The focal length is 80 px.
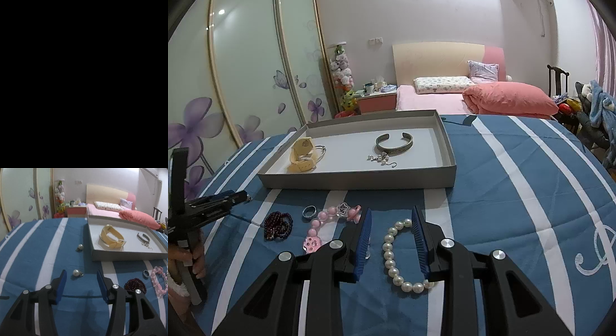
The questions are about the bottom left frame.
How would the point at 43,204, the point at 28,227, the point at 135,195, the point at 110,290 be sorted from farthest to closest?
the point at 135,195 → the point at 43,204 → the point at 28,227 → the point at 110,290

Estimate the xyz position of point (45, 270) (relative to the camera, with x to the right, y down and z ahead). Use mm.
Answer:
(-82, 38, 150)

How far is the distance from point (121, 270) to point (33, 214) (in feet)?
4.54

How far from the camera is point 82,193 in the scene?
1641mm

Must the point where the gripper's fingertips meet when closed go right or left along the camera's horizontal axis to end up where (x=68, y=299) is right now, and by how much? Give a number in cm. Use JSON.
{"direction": "left", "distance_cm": 2.1}

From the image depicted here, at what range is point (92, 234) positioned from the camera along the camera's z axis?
24.8cm

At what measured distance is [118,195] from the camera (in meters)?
1.58

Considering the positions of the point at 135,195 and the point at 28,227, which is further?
the point at 135,195

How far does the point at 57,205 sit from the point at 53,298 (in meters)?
2.17

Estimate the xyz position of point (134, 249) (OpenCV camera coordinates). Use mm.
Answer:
(156, -8, 210)

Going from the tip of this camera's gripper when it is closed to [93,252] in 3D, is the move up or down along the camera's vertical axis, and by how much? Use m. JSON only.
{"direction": "up", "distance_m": 0.034}

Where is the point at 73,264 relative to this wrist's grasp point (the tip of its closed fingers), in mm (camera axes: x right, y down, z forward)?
(-18, -8, 35)

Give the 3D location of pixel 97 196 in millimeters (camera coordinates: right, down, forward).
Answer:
(365, -1424, 1651)

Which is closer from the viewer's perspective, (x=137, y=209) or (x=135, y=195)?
(x=135, y=195)

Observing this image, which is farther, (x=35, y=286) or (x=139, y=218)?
(x=139, y=218)

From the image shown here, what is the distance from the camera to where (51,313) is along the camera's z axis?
4.6 cm

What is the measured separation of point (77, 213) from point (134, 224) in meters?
1.66

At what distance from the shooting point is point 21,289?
0.11 metres

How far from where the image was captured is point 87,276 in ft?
0.48

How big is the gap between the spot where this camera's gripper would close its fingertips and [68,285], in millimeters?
34

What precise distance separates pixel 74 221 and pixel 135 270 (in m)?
0.28

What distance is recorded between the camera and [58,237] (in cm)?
23.6

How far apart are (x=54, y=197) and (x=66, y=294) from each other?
2.14m

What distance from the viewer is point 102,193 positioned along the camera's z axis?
1.60 meters

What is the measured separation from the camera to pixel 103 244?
216mm

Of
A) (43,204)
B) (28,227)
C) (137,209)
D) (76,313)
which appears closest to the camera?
(76,313)

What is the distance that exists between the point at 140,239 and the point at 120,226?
0.339 ft
